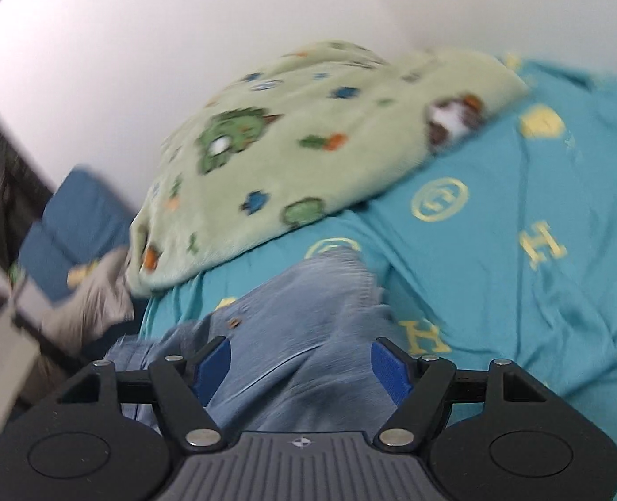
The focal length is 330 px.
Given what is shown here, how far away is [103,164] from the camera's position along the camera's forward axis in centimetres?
108.5

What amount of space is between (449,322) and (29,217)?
1.833m

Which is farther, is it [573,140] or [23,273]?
[23,273]

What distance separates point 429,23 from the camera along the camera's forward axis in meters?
0.761

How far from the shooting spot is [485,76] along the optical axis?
1.252 ft

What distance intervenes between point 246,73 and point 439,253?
944 mm

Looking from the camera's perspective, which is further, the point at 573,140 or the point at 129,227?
the point at 129,227

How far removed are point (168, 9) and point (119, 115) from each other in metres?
0.431

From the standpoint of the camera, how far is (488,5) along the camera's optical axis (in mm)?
476

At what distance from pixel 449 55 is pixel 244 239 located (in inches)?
19.43

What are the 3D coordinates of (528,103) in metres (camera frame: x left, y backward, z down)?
(-0.305, -0.350, -0.206)

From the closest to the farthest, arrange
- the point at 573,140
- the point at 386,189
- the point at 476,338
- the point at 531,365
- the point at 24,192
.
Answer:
the point at 531,365
the point at 476,338
the point at 573,140
the point at 386,189
the point at 24,192

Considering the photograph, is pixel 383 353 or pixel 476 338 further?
pixel 476 338

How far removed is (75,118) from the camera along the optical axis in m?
0.981

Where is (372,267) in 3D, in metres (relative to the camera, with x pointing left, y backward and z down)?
(-0.071, -0.365, 0.019)

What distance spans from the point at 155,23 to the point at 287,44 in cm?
48.7

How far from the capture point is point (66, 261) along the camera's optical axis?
1.118 metres

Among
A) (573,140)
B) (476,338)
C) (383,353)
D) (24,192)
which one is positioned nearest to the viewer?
(383,353)

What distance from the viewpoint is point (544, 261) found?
8.49 inches

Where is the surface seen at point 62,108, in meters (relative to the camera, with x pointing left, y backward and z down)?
(0.970, -0.949, -0.573)

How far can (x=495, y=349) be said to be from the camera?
204mm

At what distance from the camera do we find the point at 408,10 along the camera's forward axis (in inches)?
31.56

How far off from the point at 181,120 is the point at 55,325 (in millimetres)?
859
